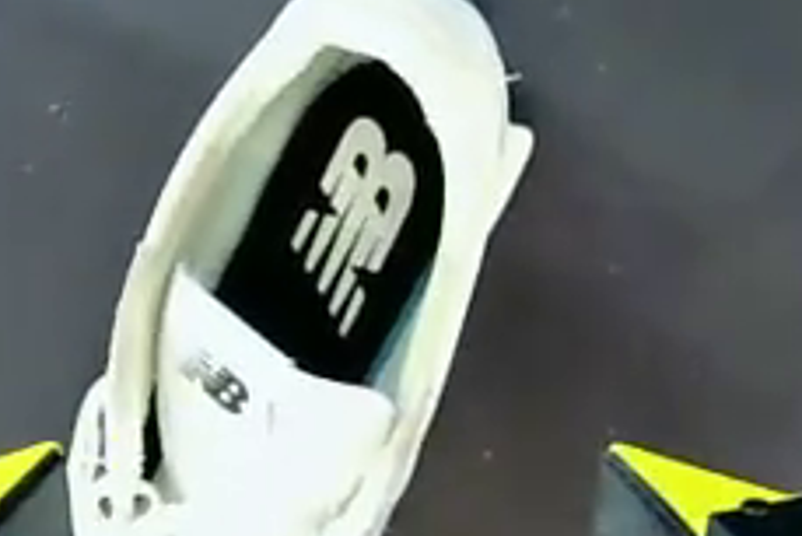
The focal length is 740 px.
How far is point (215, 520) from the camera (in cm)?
17.4
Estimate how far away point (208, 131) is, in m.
0.177
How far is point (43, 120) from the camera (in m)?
0.268
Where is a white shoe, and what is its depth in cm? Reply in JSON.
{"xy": [292, 376], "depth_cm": 15.0}
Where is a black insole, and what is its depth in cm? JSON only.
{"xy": [344, 215], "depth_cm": 21.8}
